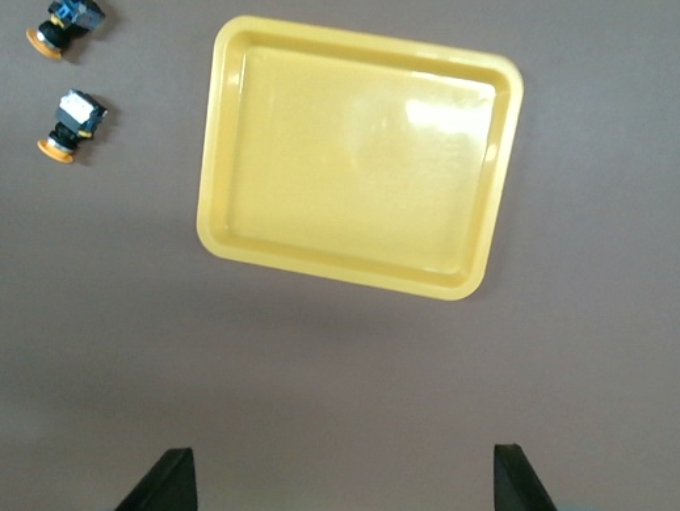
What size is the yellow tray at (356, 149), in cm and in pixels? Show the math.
Physical span: about 33.0 cm
Edge pixels: (206, 130), (502, 183)
Span in pixels = sqrt((502 - 206)^2 + (183 - 130)^2) = 301 px
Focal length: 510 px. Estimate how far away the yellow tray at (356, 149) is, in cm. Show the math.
Distance = focal length * physical span / span in pixels = 510 * 33.0 / 301 = 55.9 cm
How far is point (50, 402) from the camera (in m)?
0.679
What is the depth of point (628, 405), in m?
0.602
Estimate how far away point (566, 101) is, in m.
0.544
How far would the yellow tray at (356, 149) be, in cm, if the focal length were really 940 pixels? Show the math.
Distance = focal length * physical span / span in pixels = 940 * 33.0 / 301 = 103.1 cm
